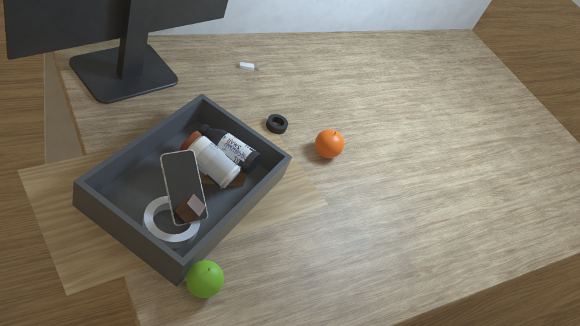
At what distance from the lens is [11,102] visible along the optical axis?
84.29 inches

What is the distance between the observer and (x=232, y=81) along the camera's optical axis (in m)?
1.433

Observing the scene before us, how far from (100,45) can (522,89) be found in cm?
140.5

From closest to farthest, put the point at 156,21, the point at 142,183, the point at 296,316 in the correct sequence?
1. the point at 296,316
2. the point at 142,183
3. the point at 156,21

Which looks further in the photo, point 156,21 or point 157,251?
point 156,21

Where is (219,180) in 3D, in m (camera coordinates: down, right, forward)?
(0.035, -0.143, 1.102)

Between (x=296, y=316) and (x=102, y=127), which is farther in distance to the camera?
(x=102, y=127)

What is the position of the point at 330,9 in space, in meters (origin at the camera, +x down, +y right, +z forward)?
(-0.477, 0.126, 1.674)

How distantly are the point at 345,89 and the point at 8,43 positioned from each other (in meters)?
0.882

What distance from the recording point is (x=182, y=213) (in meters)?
1.024

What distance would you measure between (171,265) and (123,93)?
0.491 meters

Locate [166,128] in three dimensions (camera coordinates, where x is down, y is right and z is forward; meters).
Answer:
(-0.075, -0.268, 1.165)

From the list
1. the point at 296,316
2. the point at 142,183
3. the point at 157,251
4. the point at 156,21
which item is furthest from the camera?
the point at 156,21

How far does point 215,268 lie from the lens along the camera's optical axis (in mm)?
978

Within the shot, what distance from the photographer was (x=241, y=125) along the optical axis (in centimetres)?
122.1

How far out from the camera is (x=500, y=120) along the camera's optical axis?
1724mm

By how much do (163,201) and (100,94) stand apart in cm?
33.8

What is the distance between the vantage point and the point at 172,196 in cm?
105.3

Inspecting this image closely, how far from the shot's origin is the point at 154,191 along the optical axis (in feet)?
3.662

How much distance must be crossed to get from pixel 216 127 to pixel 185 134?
74 millimetres

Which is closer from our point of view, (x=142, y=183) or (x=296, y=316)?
(x=296, y=316)

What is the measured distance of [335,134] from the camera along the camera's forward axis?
4.324 feet

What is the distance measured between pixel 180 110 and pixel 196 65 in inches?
10.92
